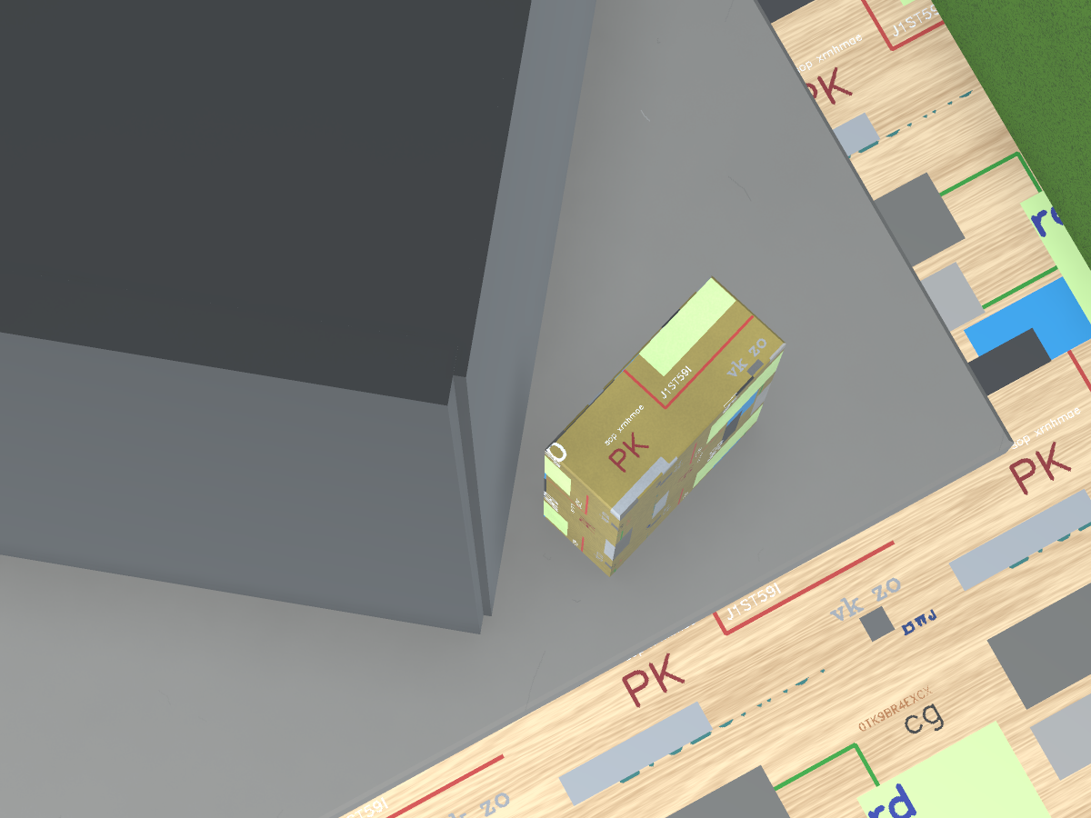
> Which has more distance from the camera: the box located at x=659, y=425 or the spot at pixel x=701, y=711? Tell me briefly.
Farther: the spot at pixel x=701, y=711
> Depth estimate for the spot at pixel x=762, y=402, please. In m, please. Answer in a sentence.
That's 1.37 m.
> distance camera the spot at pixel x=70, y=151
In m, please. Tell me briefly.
Roughly 0.88 m.
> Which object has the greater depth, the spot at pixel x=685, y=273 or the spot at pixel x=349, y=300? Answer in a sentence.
The farther one is the spot at pixel x=685, y=273.
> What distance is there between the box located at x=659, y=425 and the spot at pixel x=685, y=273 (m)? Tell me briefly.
roughly 0.20 m
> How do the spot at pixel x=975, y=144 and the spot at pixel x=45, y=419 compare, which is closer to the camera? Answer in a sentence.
That's the spot at pixel x=45, y=419.
